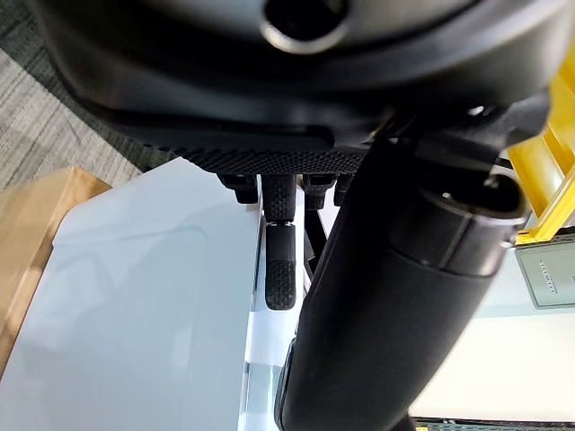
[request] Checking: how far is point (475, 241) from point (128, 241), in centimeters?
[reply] roughly 26.9 centimeters
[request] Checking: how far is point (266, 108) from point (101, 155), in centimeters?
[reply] roughly 70.1 centimeters
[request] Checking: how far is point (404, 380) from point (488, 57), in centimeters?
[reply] roughly 6.5 centimeters
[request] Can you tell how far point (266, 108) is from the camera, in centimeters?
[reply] roughly 5.4 centimeters
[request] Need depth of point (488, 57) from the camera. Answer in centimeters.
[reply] roughly 4.1 centimeters
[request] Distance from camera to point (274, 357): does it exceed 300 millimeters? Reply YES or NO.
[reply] NO
